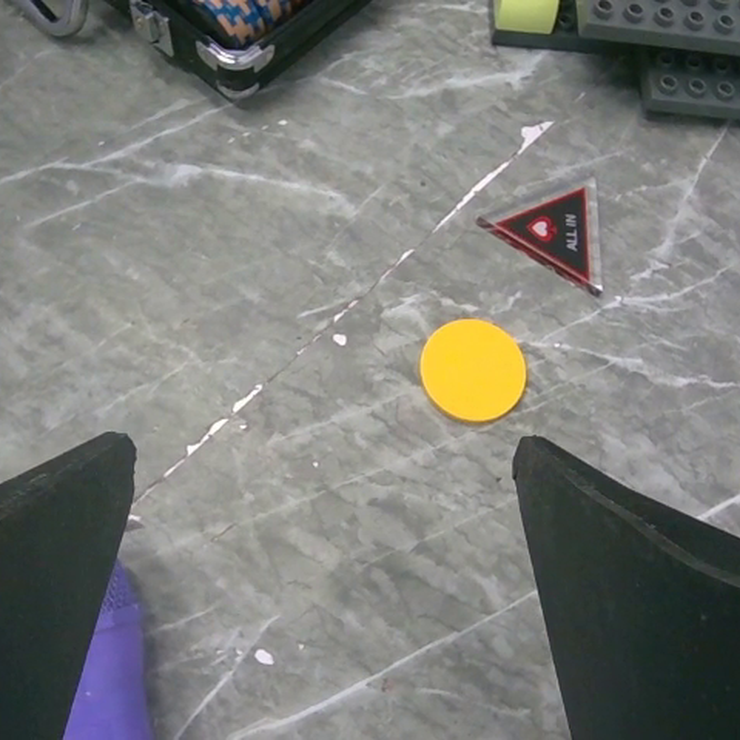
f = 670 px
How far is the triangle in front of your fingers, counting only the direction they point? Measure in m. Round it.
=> approximately 0.20 m
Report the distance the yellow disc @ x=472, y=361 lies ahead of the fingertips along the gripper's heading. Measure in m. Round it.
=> approximately 0.12 m
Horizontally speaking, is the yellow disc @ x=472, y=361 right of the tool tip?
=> yes
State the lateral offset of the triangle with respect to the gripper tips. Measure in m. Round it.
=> 0.11 m to the right
